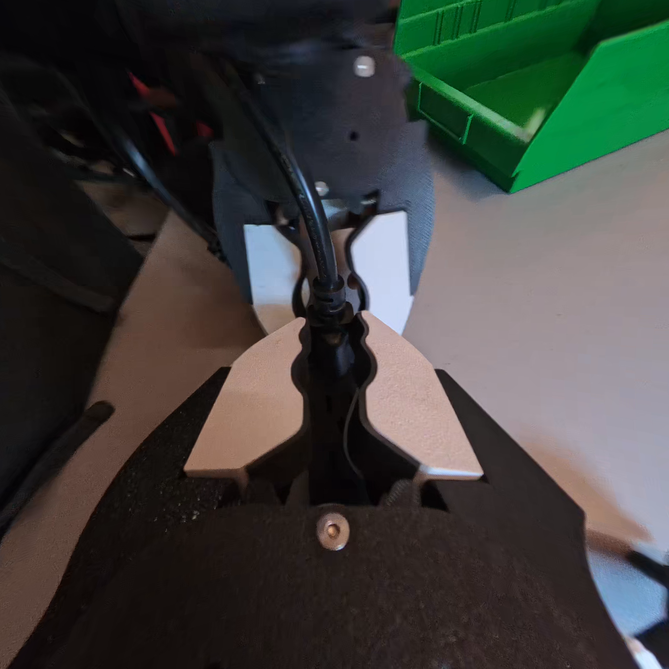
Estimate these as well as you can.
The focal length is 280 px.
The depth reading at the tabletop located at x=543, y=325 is 19.3 centimetres.
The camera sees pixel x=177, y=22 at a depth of 4.2 centimetres.
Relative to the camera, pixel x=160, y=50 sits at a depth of 20.1 centimetres.
